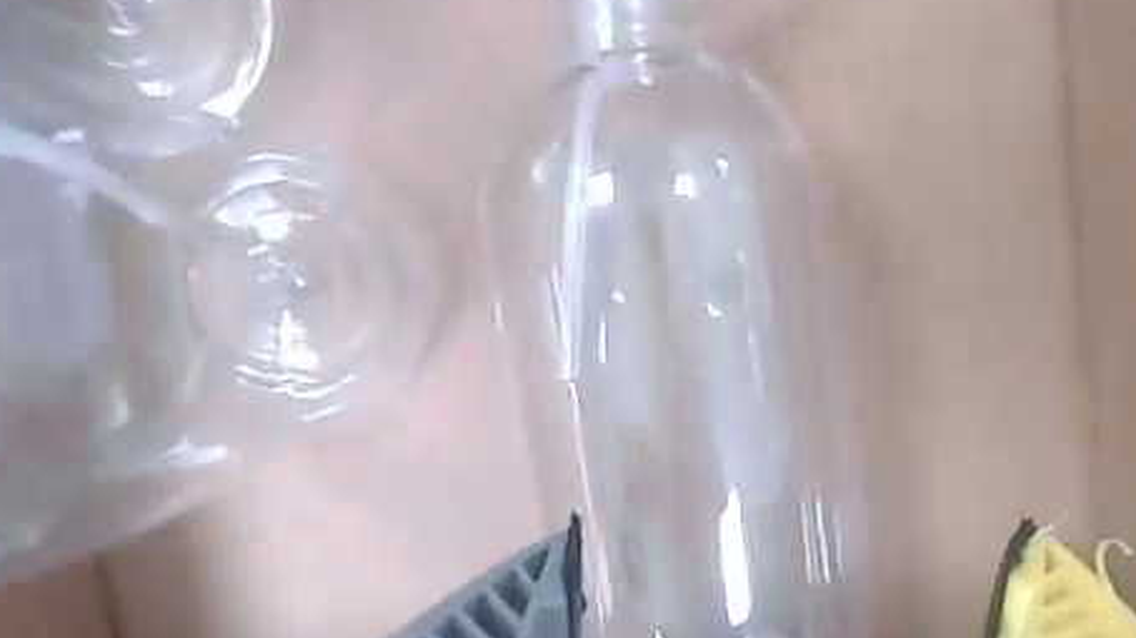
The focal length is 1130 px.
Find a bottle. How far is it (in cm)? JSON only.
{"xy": [654, 236], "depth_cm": 16.4}
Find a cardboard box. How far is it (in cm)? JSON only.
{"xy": [1004, 16], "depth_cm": 15.8}
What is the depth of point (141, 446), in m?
0.172
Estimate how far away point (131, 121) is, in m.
0.163
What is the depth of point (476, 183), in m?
0.167
